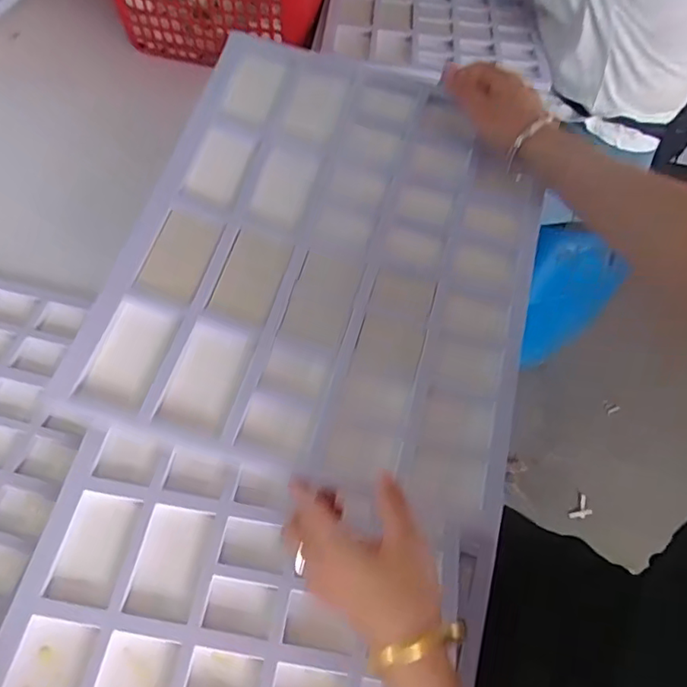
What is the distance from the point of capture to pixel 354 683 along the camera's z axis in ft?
1.387

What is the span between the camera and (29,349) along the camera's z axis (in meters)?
0.592

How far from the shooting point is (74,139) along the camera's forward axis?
1098mm

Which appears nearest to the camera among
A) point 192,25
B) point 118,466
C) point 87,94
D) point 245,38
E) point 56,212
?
point 118,466

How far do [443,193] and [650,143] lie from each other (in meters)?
0.557

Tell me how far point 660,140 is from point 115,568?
3.147 feet

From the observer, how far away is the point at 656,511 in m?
1.292

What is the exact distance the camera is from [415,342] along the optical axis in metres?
0.488

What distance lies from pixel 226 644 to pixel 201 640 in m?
0.020

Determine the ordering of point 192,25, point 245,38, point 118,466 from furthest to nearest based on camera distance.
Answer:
point 192,25 > point 245,38 > point 118,466

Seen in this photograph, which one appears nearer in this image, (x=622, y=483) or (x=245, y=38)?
(x=245, y=38)

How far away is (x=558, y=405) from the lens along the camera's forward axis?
1.367m

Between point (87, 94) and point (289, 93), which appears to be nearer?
point (289, 93)

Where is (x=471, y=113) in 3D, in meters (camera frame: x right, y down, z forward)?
(0.117, -0.211, 0.537)

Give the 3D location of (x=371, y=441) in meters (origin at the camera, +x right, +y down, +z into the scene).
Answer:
(0.022, 0.076, 0.442)

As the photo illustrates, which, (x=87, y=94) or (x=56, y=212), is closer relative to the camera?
(x=87, y=94)

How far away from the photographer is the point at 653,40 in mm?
765

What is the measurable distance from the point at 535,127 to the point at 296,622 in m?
0.457

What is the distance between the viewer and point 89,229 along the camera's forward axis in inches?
50.38

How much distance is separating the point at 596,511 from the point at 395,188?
1.059 m

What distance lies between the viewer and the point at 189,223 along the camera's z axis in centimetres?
50.3

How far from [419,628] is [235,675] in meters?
0.191

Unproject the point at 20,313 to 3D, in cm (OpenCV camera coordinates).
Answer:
(-36.0, -3.3, 61.6)
